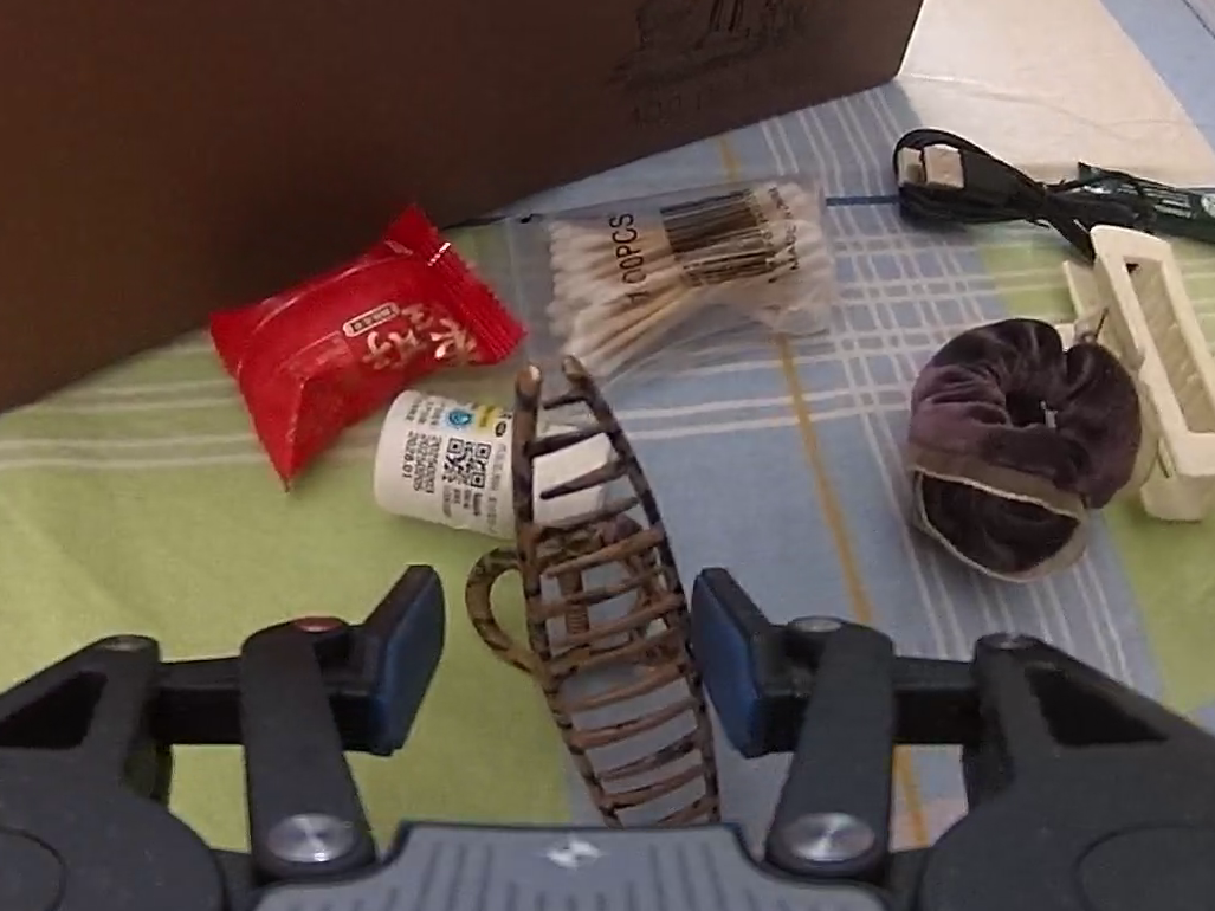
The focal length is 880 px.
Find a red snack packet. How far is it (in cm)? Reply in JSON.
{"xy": [366, 336], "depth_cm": 19.9}
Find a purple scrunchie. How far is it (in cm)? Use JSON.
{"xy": [1016, 466], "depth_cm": 16.2}
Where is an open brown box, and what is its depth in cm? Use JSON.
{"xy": [354, 70], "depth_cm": 18.6}
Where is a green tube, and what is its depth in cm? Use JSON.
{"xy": [1170, 206], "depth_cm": 25.9}
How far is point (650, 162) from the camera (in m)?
0.266
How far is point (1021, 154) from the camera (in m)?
0.281
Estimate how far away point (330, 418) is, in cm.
20.0
